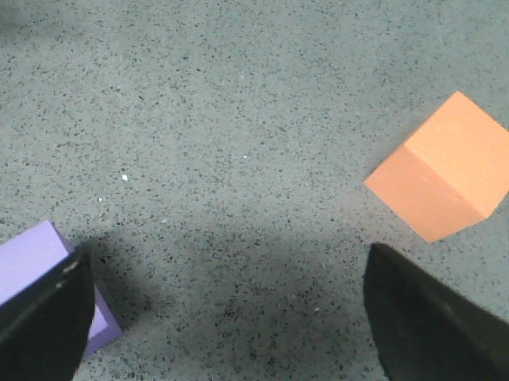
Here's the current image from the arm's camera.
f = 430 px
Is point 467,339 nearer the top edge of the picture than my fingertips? no
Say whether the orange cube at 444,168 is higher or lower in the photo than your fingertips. higher
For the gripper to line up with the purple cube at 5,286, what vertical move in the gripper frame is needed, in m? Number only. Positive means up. -0.049
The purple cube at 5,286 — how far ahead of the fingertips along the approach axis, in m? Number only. 0.063
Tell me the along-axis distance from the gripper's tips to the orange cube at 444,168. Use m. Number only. 0.133
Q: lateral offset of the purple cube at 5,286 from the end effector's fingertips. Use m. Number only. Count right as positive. -0.103
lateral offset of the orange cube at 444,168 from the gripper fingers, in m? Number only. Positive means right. 0.120
